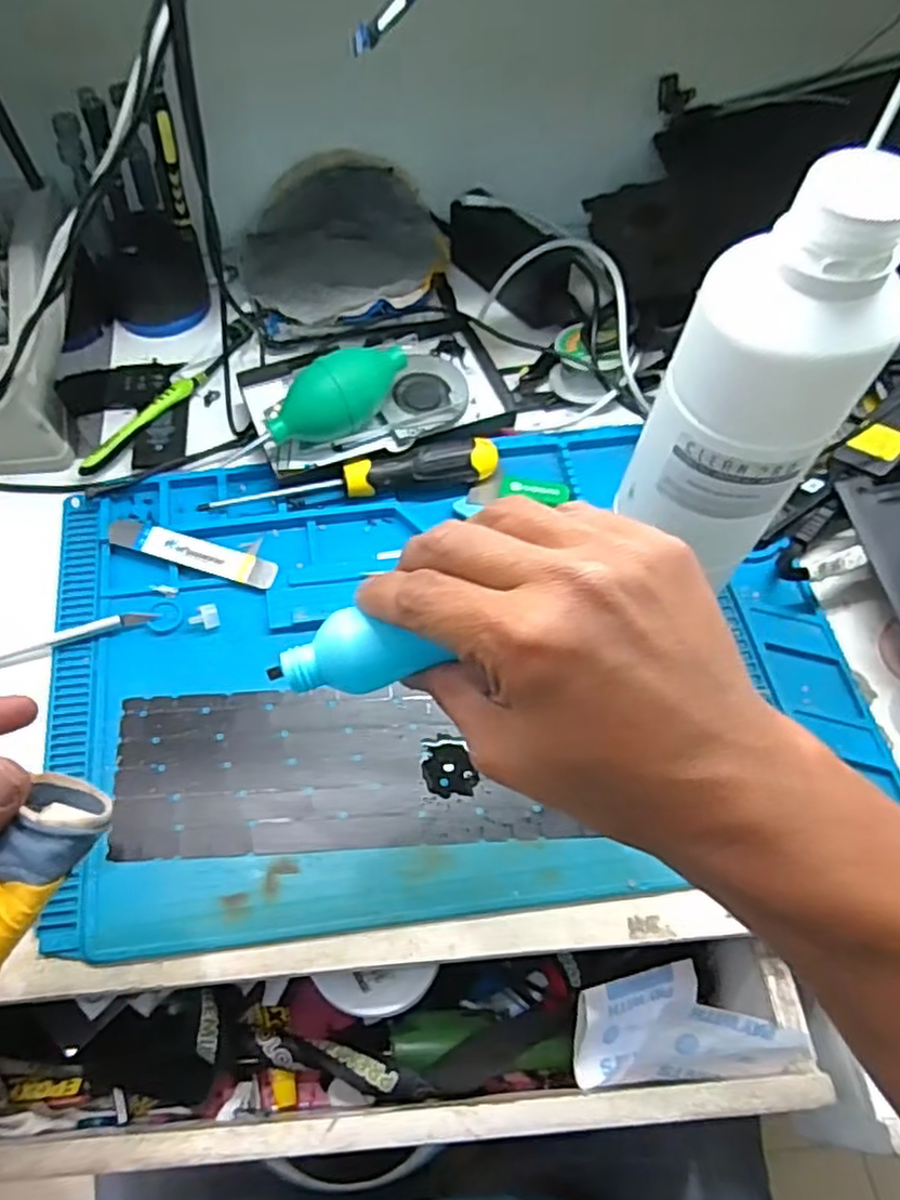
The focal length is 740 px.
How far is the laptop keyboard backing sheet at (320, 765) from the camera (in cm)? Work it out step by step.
Edge pixels: (110, 851), (588, 832)
True size across the view ≈ 27.5 cm
Size in pixels = √((588 − 110)² + (851 − 832)²) = 478 px
Distance = focal length × true size / size in pixels = 740 × 27.5 / 478 = 42.6 cm
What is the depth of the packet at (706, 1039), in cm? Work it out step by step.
Edge pixels: (573, 1059), (808, 1039)
True size across the view ≈ 12.7 cm
Size in pixels = √((808 − 573)² + (1059 − 1039)²) = 236 px
Distance = focal length × true size / size in pixels = 740 × 12.7 / 236 = 39.8 cm
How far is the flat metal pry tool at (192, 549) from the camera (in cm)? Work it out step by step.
Edge pixels: (108, 528), (275, 577)
True size across the view ≈ 11.5 cm
Size in pixels = √((275 − 108)² + (577 − 528)²) = 174 px
Distance = focal length × true size / size in pixels = 740 × 11.5 / 174 = 48.9 cm
